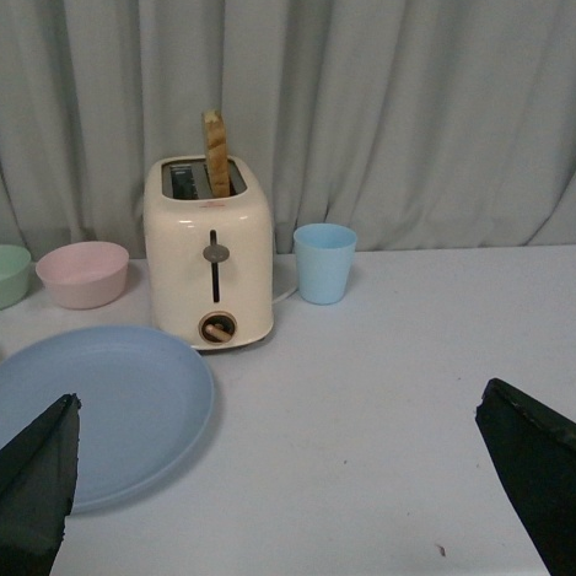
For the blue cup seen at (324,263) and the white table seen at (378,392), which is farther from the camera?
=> The blue cup.
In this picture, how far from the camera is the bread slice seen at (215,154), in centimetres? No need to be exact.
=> 51cm.
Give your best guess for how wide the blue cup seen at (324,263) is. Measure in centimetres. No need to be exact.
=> 7cm.
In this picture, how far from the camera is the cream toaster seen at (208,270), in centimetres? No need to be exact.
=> 48cm.
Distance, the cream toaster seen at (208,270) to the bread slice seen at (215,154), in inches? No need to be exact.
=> 5in.
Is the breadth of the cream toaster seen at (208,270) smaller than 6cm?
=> No.
